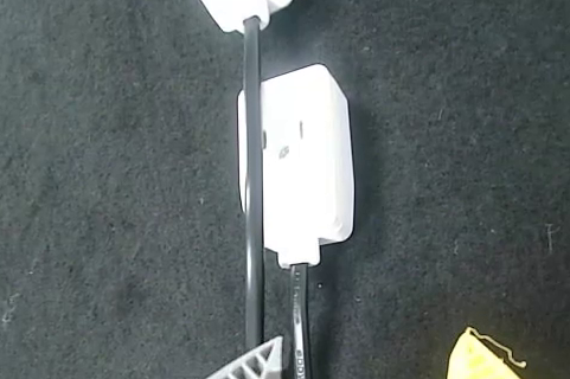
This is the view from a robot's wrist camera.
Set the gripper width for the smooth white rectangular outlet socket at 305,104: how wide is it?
0.026 m.
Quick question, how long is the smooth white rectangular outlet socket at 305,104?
0.056 m.
